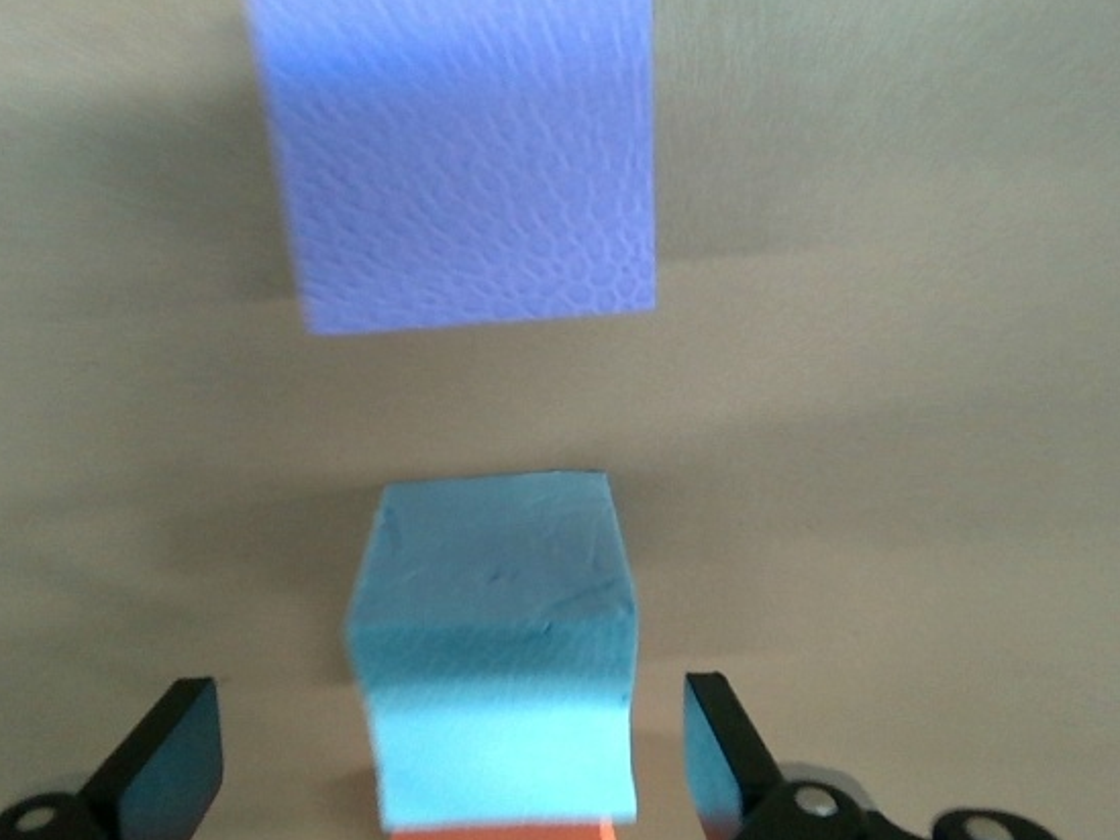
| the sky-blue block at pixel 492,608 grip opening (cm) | 5.8 |
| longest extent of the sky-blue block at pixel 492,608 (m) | 0.084 |
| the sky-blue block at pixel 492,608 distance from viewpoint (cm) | 16.7 |
